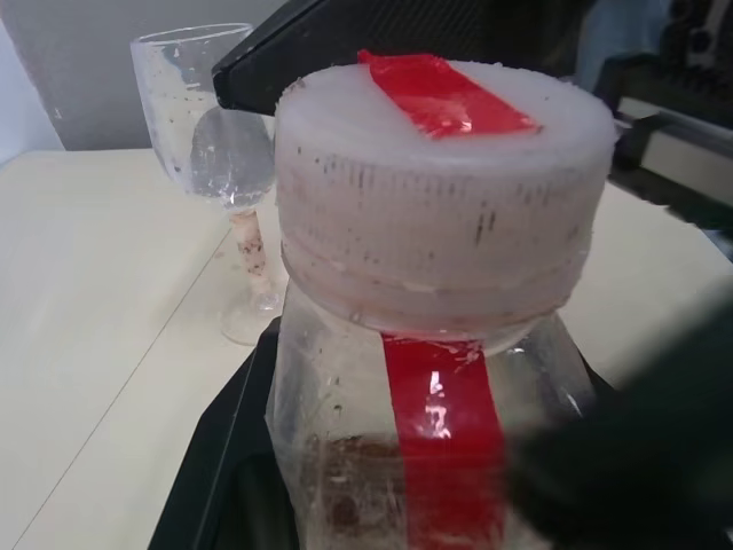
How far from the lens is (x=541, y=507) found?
0.059m

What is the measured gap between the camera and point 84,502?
219mm

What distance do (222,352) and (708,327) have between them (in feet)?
0.914

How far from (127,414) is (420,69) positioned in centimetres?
26.7

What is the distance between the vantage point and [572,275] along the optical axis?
2.63 inches

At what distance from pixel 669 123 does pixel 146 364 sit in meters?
0.303

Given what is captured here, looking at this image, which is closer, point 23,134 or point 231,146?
point 231,146

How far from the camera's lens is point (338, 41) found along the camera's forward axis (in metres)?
0.080

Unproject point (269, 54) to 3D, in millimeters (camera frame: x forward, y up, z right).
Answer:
(81, 40, -18)

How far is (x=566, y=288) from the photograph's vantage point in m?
0.067

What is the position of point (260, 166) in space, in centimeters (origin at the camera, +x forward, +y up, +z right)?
(24.0, 5.8, -5.7)

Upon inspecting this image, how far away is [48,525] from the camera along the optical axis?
0.693 ft

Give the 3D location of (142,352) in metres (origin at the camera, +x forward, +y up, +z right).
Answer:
(0.302, -0.051, -0.151)

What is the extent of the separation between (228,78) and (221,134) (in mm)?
147

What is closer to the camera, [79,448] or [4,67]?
[79,448]

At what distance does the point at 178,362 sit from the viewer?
0.292 metres

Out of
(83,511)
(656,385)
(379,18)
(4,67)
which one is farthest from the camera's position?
(4,67)

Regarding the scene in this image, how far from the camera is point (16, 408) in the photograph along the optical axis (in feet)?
0.887

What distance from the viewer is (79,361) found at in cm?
29.9

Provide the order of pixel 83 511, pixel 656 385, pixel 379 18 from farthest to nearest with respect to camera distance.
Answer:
1. pixel 83 511
2. pixel 379 18
3. pixel 656 385

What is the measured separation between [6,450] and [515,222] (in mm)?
306

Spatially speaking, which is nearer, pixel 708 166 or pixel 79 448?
pixel 708 166

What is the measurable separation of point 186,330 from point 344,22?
11.05 inches
